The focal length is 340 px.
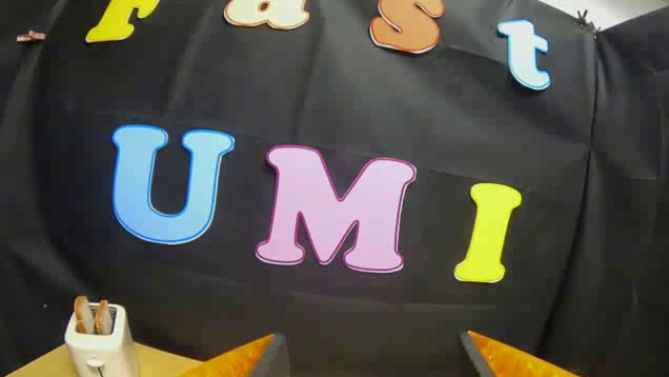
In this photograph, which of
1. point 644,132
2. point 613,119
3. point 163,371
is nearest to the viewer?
point 163,371

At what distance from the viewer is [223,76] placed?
2.469 ft

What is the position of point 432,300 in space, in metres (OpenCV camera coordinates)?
(0.241, 0.323, 0.797)

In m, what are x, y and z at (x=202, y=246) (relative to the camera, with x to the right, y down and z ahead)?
(-0.307, 0.149, 0.743)

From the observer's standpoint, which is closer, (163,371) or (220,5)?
(163,371)

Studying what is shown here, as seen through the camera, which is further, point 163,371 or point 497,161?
point 497,161

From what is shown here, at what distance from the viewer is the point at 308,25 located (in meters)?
0.772

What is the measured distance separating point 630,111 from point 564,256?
22.14 inches

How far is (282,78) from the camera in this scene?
0.767 metres

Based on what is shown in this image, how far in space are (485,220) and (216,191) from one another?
25.98 inches

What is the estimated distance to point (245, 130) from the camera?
757mm

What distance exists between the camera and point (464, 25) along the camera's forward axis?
0.812 meters

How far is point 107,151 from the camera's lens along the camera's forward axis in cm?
71.8

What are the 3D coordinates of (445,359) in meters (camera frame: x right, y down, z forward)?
(0.289, 0.536, 0.796)

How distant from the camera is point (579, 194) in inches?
33.45

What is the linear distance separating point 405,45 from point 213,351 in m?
1.005

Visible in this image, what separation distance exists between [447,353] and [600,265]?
1.757 ft

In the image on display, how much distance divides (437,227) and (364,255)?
7.58 inches

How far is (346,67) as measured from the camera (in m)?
0.781

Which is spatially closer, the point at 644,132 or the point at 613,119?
the point at 644,132

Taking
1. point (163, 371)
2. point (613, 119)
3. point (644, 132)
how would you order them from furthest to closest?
point (613, 119)
point (644, 132)
point (163, 371)

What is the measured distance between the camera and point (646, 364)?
0.499 m

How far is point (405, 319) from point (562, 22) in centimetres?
118.0
